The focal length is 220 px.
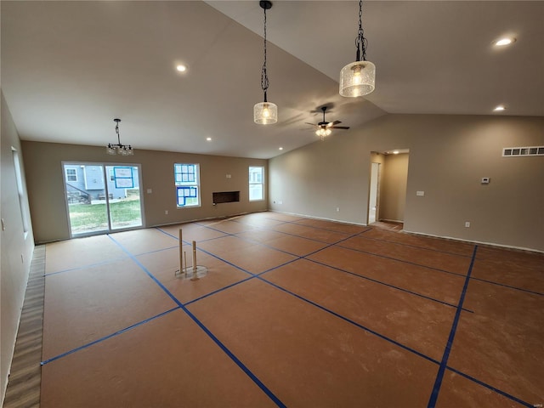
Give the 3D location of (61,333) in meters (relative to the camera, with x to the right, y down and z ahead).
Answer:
(-2.20, 1.36, 2.28)

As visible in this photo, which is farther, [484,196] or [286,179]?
[286,179]

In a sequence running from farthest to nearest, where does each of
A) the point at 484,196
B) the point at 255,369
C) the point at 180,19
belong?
the point at 484,196, the point at 180,19, the point at 255,369

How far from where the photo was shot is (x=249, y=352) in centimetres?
201

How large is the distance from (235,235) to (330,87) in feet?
13.8

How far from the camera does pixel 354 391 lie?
1.64 meters

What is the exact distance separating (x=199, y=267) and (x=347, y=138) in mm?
6031

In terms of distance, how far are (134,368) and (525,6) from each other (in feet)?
14.6

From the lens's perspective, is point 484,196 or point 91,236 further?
point 91,236

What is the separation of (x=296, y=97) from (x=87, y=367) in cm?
494

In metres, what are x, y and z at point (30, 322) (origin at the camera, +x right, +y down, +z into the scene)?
(-2.76, 1.35, 2.48)

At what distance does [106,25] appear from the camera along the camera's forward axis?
7.65 ft

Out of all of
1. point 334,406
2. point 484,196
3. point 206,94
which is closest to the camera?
point 334,406

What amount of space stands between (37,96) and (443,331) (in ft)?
20.7

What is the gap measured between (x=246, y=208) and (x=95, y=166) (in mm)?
5406

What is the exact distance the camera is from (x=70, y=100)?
11.8 ft

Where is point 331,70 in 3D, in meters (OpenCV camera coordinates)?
(0.97, -2.15, 3.52)

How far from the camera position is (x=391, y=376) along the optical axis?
5.79 ft

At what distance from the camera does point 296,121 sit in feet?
19.3

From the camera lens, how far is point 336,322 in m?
2.42

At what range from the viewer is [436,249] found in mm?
4809

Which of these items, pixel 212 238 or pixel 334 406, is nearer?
pixel 334 406

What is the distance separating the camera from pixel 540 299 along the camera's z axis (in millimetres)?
2861
